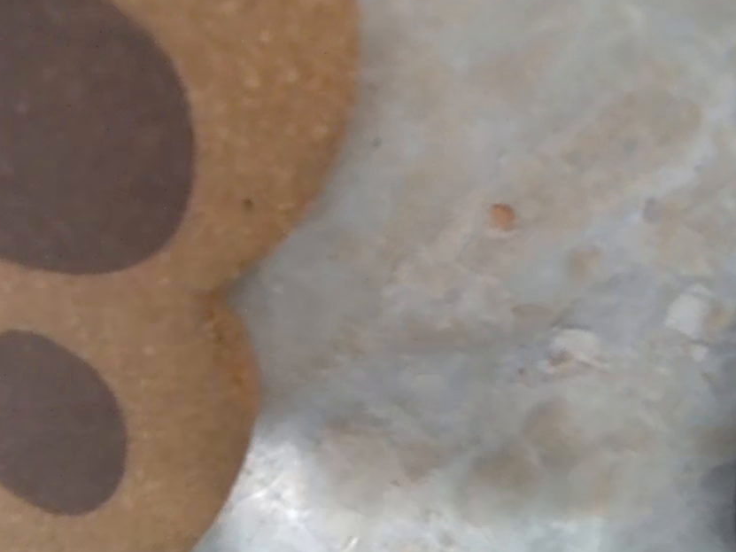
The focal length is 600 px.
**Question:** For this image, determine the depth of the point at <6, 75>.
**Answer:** About 6.5 cm

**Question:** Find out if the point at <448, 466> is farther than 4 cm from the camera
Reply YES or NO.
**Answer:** YES

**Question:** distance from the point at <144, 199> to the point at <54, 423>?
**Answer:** About 3.1 cm

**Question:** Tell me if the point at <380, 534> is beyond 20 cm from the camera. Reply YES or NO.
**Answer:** NO

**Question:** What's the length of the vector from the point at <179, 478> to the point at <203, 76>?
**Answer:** About 4.8 cm

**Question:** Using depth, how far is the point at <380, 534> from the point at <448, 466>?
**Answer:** About 1.5 cm

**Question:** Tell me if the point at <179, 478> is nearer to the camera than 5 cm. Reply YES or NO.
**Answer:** NO

